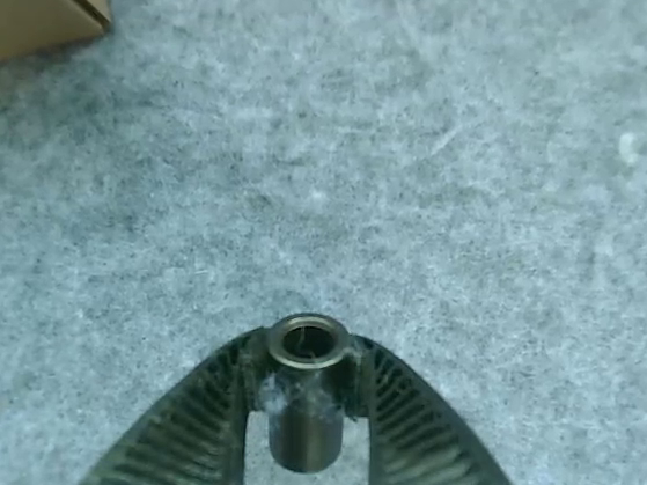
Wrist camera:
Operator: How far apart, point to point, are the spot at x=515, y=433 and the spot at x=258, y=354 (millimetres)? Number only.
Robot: 88
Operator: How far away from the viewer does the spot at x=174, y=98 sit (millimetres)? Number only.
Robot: 171
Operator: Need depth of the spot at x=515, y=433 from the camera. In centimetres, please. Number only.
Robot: 15.4
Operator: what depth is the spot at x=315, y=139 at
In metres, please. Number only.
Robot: 0.165
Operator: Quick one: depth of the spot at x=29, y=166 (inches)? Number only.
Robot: 6.9
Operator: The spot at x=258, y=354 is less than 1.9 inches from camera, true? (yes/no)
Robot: No.
